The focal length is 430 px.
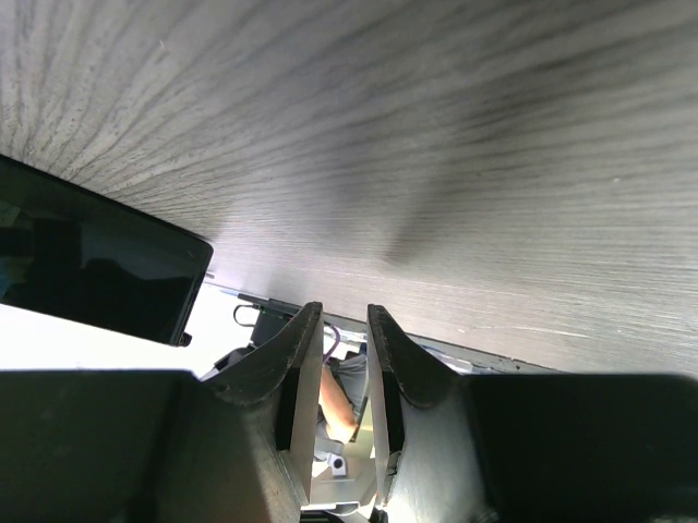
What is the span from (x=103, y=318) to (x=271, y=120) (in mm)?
164

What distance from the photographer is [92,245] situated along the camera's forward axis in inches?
6.94

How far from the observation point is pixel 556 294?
108mm

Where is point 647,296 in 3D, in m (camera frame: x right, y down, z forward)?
(0.061, 0.007, 0.087)

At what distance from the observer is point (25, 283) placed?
0.166m

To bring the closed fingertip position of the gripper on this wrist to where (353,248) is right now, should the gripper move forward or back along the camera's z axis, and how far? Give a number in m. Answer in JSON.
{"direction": "back", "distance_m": 0.020}

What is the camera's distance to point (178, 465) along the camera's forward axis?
0.037 meters

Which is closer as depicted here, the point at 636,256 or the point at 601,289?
the point at 636,256

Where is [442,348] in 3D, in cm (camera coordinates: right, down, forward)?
(9.2, 8.8, 43.1)

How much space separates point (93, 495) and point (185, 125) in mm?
62

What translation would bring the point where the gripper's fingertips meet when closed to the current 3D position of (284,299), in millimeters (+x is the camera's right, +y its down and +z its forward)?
(-75, 27, 352)

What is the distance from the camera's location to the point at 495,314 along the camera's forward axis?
0.164 metres

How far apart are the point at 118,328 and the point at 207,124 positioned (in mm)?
155

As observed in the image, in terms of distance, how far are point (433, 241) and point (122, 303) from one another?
0.149 m

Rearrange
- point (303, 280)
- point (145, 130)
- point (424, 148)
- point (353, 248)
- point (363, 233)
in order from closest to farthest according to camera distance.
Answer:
point (424, 148) < point (145, 130) < point (363, 233) < point (353, 248) < point (303, 280)

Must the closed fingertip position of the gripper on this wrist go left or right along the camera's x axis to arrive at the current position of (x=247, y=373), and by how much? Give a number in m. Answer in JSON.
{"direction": "left", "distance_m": 0.018}

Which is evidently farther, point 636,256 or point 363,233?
point 363,233

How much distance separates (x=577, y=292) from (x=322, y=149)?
0.072m

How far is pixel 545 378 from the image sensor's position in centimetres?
3.5

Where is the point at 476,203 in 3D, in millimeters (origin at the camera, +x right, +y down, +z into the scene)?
(20, -9, 70)

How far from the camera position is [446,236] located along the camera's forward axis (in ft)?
0.301

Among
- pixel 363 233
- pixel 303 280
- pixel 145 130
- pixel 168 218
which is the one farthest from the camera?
pixel 303 280

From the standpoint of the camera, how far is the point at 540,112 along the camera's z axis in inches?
1.68

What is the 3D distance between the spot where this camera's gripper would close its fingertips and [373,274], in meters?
0.021

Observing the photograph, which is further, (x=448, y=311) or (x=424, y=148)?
(x=448, y=311)

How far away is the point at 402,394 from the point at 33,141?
124mm

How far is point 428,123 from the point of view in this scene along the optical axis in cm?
5.1
